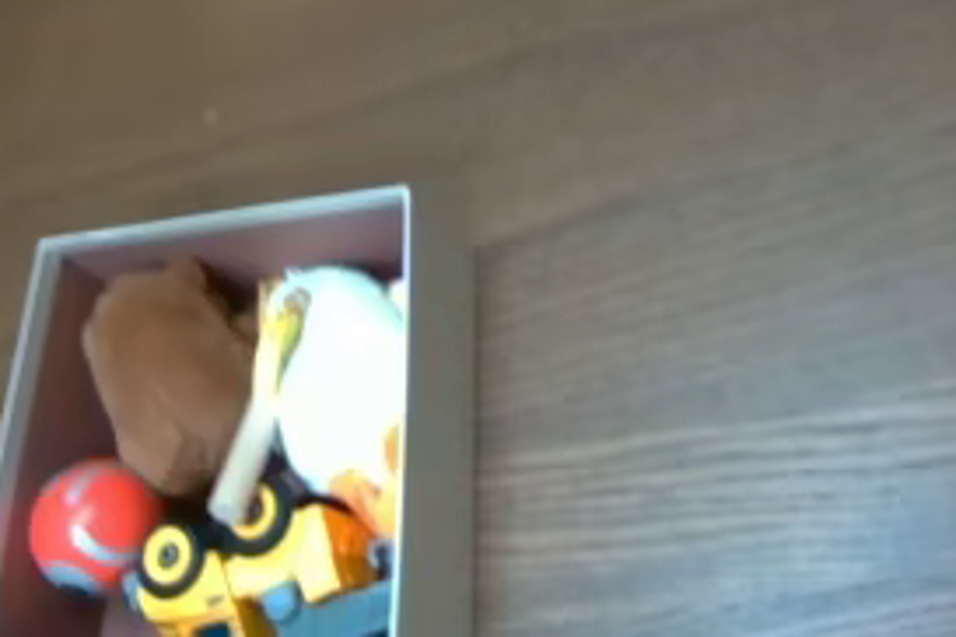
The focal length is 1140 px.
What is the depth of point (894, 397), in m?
0.464
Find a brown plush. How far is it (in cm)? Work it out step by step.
Pixel: (166, 348)
Edge pixels: (106, 402), (249, 355)
Apparent span = √((249 − 106)² + (402 − 355)²) = 151 px
Real span ≈ 6.5 cm
Distance from the camera = focal length × real span ÷ apparent span = 1140 × 6.5 ÷ 151 = 49.1 cm
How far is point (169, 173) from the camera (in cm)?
65.6
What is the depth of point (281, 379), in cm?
48.8
